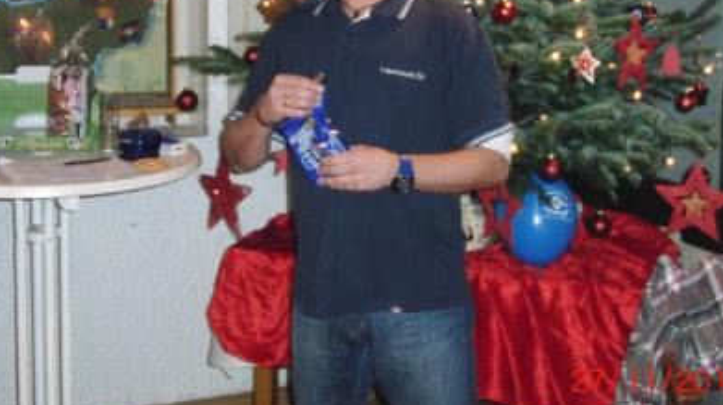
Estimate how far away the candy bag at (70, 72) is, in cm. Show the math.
Opposite edges: (85, 22), (79, 137)
Actual span ~ 28.9 cm
Apparent span = sqrt((85 - 79)**2 + (137 - 22)**2) = 115 px
Focal length ~ 1120 px
Depth = focal length * actual span / apparent span = 1120 * 28.9 / 115 = 281.5 cm
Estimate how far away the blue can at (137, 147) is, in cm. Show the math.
Opposite edges: (117, 144), (161, 144)
Actual span ~ 10.6 cm
Apparent span = 161 - 117 = 44 px
Depth = focal length * actual span / apparent span = 1120 * 10.6 / 44 = 269.8 cm
